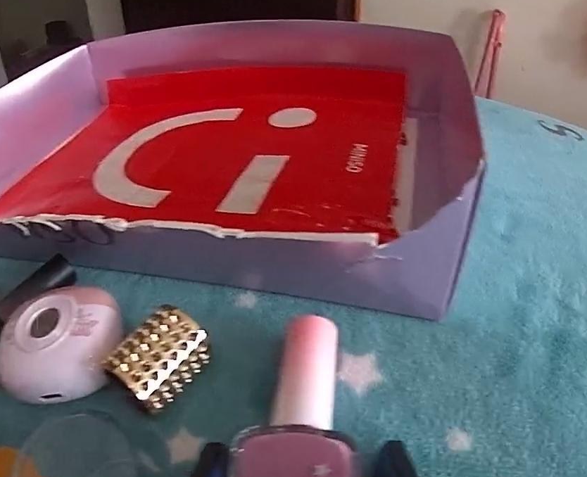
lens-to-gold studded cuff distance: 12 cm.
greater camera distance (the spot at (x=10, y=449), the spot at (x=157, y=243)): The spot at (x=157, y=243).
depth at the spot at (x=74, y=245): 17 cm.
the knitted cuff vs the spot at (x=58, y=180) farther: No knitted cuff in view.
